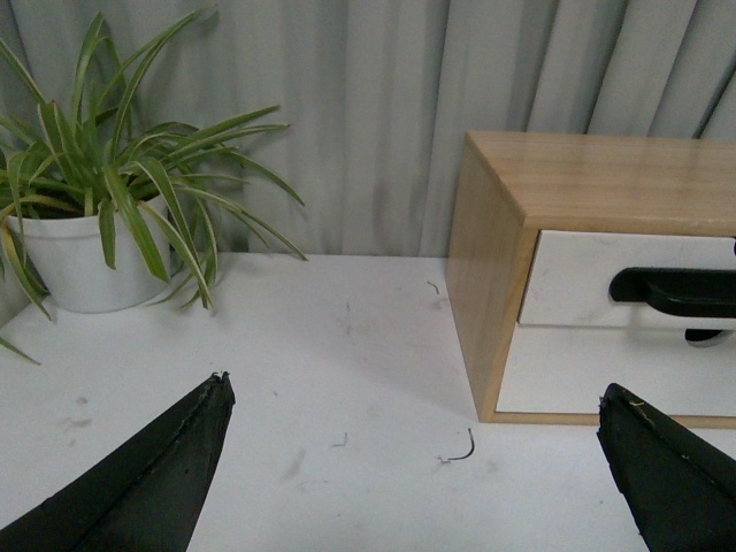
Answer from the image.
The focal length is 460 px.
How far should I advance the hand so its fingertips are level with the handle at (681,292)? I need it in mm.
About 199 mm

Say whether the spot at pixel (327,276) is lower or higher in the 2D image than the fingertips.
Higher

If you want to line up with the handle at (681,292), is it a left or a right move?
Right

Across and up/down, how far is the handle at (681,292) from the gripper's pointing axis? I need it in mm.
Right: 215 mm, then down: 99 mm

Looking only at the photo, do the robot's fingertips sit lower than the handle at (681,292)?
Yes

